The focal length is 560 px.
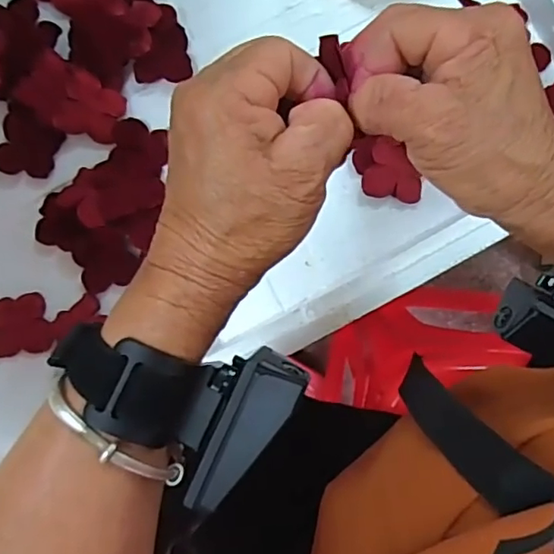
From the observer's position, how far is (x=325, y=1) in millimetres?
454

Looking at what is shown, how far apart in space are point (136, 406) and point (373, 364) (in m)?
0.39

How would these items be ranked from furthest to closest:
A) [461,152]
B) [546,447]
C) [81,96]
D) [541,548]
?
[81,96] → [546,447] → [461,152] → [541,548]

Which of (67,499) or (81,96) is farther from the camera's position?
(81,96)

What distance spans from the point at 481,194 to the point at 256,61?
10.3 centimetres

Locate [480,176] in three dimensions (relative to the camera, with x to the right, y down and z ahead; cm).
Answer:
(7.9, -3.9, 21.2)

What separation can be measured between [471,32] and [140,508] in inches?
8.94

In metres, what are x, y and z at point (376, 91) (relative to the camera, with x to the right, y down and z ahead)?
(0.041, -0.076, 0.221)

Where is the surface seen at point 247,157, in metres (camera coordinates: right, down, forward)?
(-0.011, -0.044, 0.205)

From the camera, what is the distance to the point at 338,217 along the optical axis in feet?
1.49

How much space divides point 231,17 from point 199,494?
385 millimetres

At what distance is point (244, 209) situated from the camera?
20.8 centimetres

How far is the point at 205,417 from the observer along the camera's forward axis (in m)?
0.24

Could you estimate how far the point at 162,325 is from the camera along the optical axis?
21.8 centimetres

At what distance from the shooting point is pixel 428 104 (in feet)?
0.68

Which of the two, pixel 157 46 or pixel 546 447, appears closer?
pixel 546 447

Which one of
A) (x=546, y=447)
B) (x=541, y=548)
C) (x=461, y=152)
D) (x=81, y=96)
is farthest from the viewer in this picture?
(x=81, y=96)

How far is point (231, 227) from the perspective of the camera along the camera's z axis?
211 millimetres

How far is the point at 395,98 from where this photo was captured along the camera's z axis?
0.707 ft

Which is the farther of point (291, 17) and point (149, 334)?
point (291, 17)

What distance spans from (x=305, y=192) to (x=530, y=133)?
8.9 cm

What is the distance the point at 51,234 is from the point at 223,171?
29.9 cm

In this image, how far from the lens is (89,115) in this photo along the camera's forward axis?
44.7 cm
